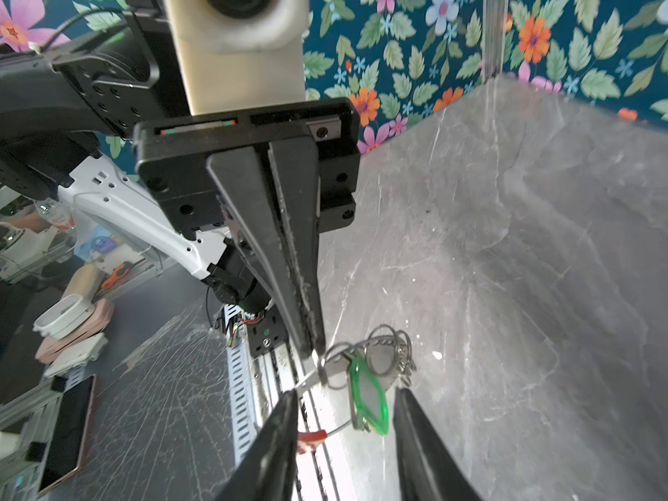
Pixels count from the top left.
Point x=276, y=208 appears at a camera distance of 11 centimeters.
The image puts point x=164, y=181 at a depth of 12 centimeters.
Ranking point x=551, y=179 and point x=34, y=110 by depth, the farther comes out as point x=551, y=179.
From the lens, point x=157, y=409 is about 51 centimeters away.
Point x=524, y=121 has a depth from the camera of 58 centimeters.
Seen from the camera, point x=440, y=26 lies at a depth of 66 centimeters.
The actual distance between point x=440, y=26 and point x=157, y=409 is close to 96 centimeters.
